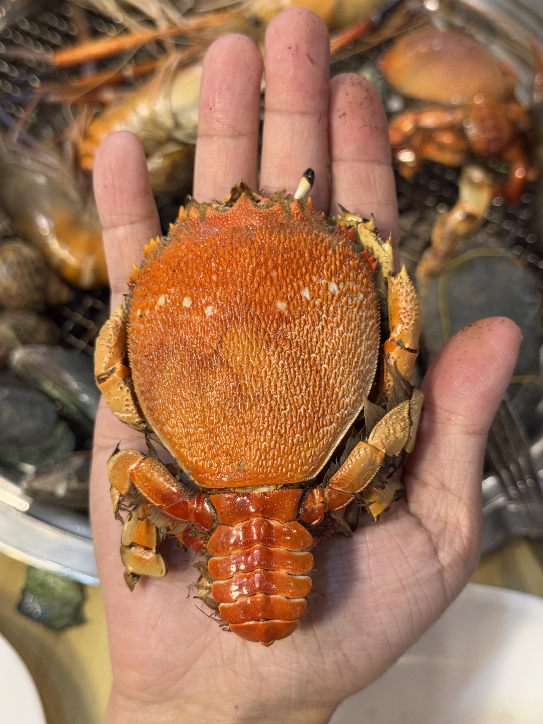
1. Estimate the distance between the camera and the bumpy textured shell at [252, 339]. Answer in cm.
20.0 centimetres.
2. Depth of the crab at [258, 397] from the viewer in cm?
19.9 centimetres.
3. Find the depth of the spot at pixel [440, 397]. Answer in cm.
22.1 centimetres.
